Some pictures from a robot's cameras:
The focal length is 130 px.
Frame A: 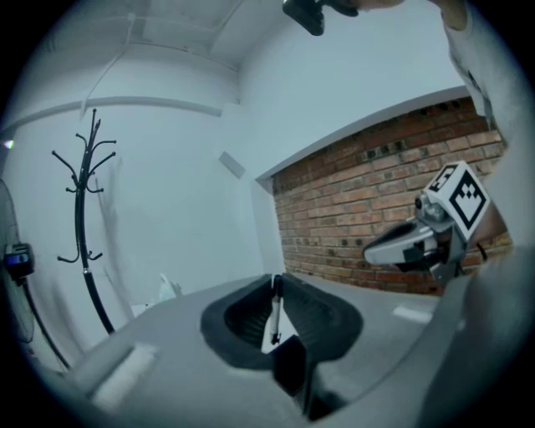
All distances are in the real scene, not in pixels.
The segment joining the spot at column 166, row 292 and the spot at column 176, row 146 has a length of 87.1 cm.
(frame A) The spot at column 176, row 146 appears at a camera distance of 68.1 cm.
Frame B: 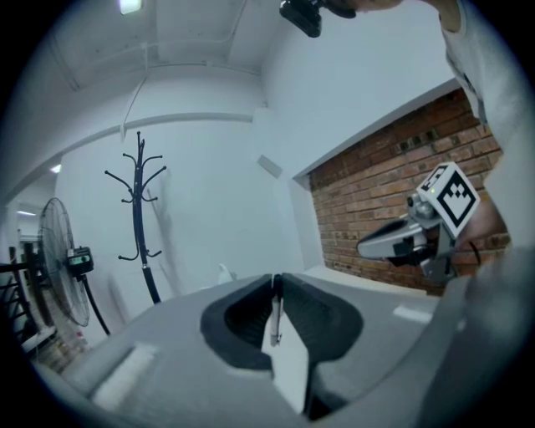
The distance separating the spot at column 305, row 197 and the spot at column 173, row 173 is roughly 99.2 cm.
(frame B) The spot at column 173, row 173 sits 74.6 cm from the camera.
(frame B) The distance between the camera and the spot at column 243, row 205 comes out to 91.3 cm.
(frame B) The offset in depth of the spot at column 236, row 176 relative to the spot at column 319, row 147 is 26.3 cm.
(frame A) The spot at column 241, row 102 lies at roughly 93.7 cm from the camera.
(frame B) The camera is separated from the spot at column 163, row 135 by 72.0 cm.
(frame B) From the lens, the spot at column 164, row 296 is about 62.1 cm away.
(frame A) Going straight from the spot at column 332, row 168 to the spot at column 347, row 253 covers 44.6 cm.
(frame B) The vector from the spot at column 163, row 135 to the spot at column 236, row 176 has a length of 71.5 cm.
